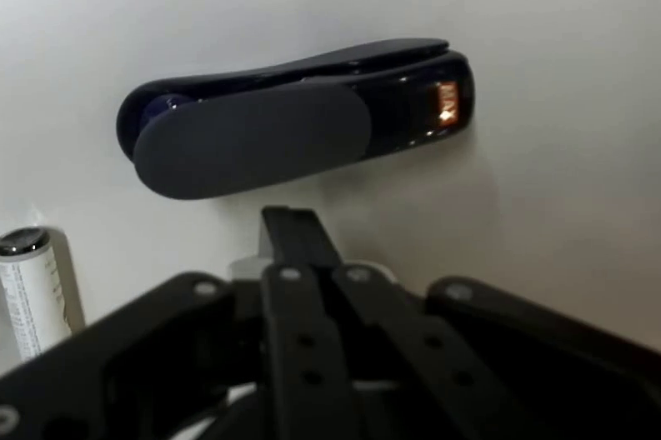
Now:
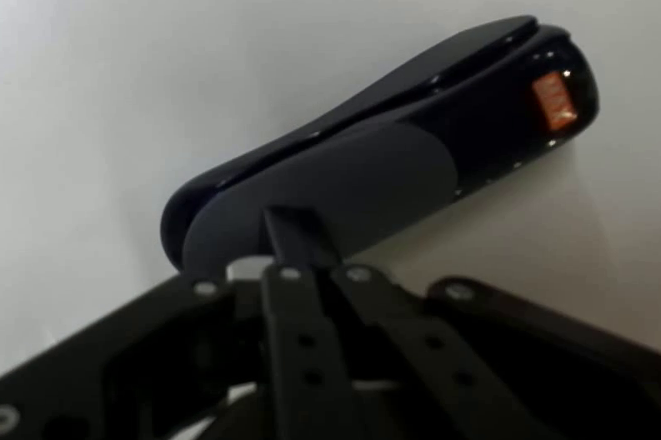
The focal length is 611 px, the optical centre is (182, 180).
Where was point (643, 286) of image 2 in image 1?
[522, 197]
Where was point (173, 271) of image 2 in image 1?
[135, 159]
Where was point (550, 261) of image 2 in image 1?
[446, 171]
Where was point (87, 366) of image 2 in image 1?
on the gripper
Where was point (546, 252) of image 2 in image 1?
[442, 163]
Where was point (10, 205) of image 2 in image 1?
[4, 96]
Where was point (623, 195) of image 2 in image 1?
[510, 120]
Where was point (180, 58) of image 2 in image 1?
out of view
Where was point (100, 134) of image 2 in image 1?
[79, 41]
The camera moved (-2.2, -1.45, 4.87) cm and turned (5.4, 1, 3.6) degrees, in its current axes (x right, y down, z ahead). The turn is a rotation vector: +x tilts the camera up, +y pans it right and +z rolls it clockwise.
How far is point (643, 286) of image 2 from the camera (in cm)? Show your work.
Match in image 1: (522, 197)
Lens distortion: small
Without the rotation = (522, 197) rotated by (-5.4, -1, -3.6) degrees = (512, 233)
Parallax in x = 512 − 643 = -131 px
Pixels from centre = 512 − 182 = 330 px
Depth = (focal length × move right − pixels from centre × move ahead) ÷ parallax = (611 × (-2.2) − 330 × 4.87) ÷ (-131) = (-1344.2 − 1607.1) ÷ (-131) = -2951.3 ÷ (-131) = 22.5 cm
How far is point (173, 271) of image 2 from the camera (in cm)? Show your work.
Match in image 1: (135, 159)
Lens distortion: small
Without the rotation = (135, 159) rotated by (-5.4, -1, -3.6) degrees = (125, 220)
Parallax in y = 220 − 271 = -51 px
Pixels from centre = 220 − 180 = 40 px
Depth = (focal length × move down − pixels from centre × move ahead) ÷ parallax = (611 × (-1.45) − 40 × 4.87) ÷ (-51) = (-885.95 − 194.8) ÷ (-51) = -1080.75 ÷ (-51) = 21.2 cm
